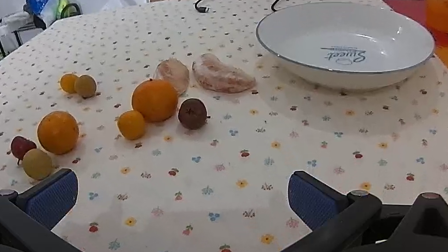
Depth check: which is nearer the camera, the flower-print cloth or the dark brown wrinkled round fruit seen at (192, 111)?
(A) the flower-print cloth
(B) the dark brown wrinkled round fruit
A
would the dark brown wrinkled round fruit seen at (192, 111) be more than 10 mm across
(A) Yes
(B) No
A
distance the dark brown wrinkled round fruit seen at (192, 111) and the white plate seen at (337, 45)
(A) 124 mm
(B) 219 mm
B
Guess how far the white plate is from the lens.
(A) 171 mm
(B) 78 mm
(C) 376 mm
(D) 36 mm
C
